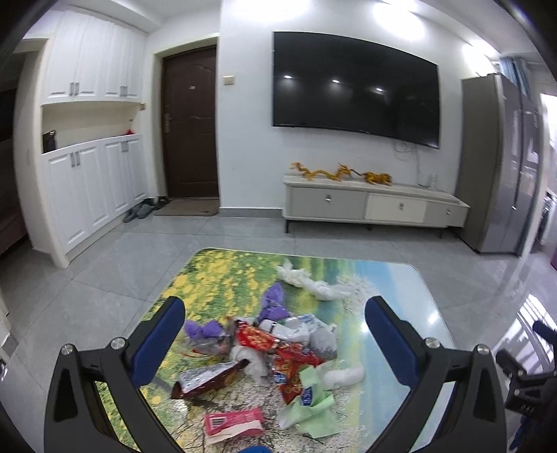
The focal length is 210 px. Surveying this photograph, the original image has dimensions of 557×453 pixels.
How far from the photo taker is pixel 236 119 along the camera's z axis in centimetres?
162.8

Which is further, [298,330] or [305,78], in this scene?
[305,78]

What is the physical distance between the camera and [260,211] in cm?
197.5

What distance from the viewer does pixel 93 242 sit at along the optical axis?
1.522 meters

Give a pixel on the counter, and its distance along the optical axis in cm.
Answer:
[383, 279], 43.7 cm

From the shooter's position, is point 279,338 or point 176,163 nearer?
point 279,338

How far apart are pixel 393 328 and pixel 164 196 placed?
293.2 centimetres

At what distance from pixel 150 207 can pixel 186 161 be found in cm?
73.1

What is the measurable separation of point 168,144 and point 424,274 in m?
3.029

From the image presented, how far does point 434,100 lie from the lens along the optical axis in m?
1.244

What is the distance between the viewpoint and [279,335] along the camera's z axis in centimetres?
27.4

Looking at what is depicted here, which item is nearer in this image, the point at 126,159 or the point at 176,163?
the point at 126,159

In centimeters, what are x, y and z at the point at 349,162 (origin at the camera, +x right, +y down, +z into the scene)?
(64.1, -62.3, 169.2)

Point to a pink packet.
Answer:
(233, 422)

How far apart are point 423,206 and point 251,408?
1894 millimetres

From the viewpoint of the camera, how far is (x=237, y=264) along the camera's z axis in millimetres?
504

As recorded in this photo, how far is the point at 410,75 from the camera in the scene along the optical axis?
1.192 metres

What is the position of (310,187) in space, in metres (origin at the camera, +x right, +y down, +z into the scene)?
(0.256, -0.345, 1.522)

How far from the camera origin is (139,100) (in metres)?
1.822
